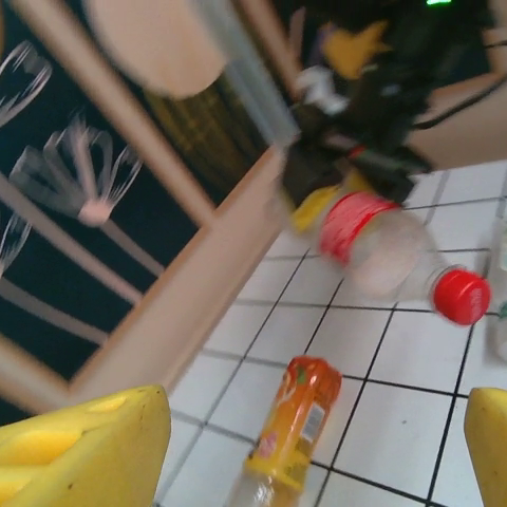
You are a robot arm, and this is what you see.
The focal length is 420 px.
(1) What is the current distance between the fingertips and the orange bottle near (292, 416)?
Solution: It's 13.0 inches.
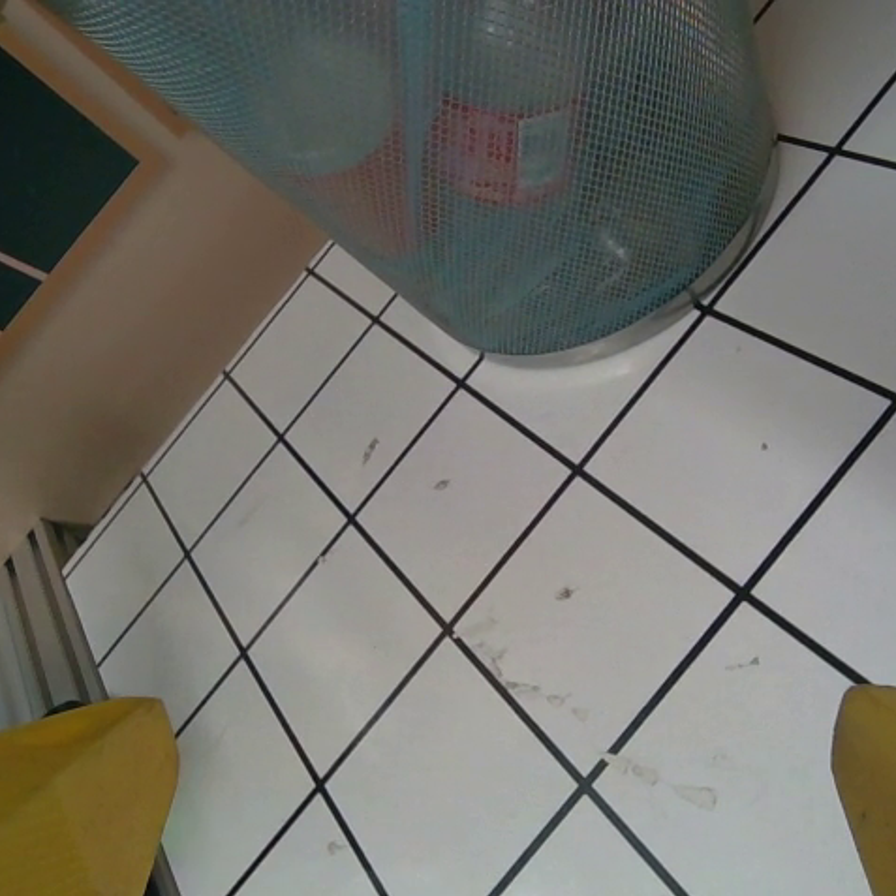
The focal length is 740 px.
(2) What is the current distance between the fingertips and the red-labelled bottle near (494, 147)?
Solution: It's 9.0 inches.
